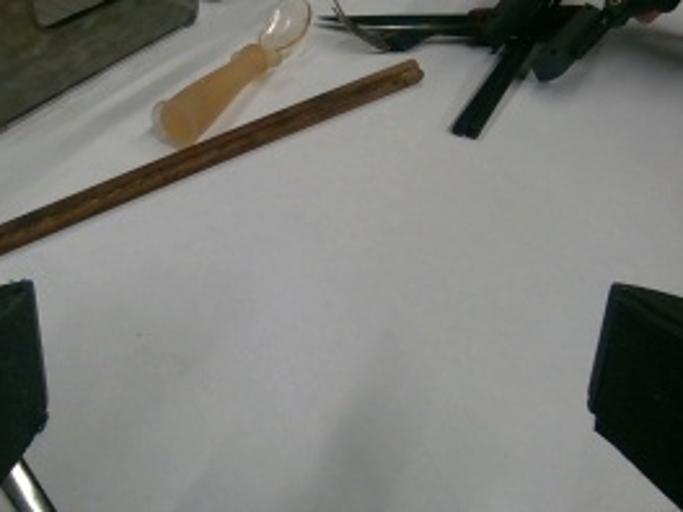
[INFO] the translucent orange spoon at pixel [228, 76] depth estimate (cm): 24.6
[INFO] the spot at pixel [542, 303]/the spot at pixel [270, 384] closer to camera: spot at pixel [270, 384]
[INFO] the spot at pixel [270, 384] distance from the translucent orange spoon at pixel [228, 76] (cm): 14.7
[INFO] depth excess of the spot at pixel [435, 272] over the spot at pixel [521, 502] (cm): 5.2
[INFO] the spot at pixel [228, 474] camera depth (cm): 14.1
